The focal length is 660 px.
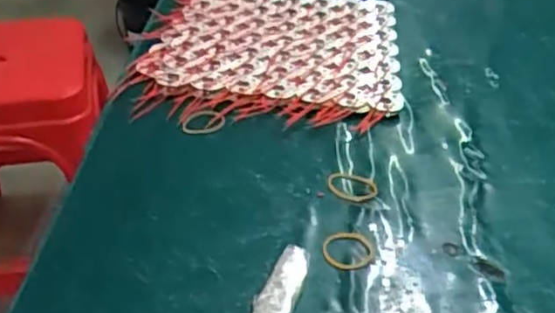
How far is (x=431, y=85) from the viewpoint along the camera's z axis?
606 mm

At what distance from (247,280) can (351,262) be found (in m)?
0.069

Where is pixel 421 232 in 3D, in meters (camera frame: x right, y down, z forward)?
(0.098, 0.052, 0.453)

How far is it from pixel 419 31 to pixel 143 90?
0.947ft

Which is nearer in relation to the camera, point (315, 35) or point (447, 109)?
point (447, 109)

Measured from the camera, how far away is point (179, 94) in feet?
1.824

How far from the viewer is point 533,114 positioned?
22.21 inches

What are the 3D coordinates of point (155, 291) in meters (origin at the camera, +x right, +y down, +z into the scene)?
(-0.074, 0.082, 0.397)

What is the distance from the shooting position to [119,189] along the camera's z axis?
17.87 inches

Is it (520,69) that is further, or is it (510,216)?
(520,69)

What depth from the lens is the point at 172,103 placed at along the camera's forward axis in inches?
21.31

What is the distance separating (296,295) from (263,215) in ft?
0.251

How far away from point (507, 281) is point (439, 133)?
16.0cm

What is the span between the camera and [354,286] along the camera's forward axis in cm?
41.1

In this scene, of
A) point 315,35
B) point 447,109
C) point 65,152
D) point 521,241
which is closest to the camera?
point 521,241

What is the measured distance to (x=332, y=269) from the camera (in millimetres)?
421

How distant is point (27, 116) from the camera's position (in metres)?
0.952

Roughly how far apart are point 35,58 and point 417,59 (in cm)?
67.7

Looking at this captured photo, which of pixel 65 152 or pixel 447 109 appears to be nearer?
pixel 447 109

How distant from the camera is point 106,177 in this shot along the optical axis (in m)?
0.459

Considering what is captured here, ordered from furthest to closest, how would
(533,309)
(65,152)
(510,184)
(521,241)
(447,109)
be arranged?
(65,152) > (447,109) > (510,184) > (521,241) > (533,309)

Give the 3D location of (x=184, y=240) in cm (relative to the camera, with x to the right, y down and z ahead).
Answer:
(-6.1, 5.5, 42.8)

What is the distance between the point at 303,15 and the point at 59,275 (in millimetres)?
379
